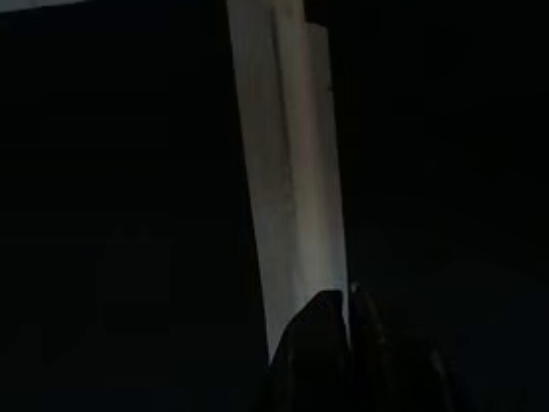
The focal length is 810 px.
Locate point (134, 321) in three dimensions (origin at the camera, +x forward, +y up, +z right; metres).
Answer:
(0.610, -0.088, -0.106)

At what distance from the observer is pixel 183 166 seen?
1.959 ft

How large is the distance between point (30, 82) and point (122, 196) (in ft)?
0.368

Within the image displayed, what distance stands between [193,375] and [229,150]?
0.559ft

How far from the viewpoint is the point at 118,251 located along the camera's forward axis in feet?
2.000

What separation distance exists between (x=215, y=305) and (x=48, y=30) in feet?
0.793

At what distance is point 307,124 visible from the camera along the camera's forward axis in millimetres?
578

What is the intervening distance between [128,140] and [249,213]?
107 mm

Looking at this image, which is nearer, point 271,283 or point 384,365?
point 384,365

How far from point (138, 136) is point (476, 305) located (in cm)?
27.5

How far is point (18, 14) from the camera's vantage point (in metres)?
0.620

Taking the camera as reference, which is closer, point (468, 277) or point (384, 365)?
point (384, 365)

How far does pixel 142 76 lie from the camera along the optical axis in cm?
60.1

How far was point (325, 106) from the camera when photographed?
22.67 inches

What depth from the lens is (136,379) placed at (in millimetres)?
613

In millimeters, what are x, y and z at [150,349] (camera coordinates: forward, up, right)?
(609, -109, -94)

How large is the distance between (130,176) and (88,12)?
12.6 cm

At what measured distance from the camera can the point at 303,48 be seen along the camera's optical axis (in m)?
0.577

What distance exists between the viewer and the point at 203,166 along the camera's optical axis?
1.949ft

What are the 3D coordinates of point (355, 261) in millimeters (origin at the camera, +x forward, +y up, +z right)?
(575, -41, 57)
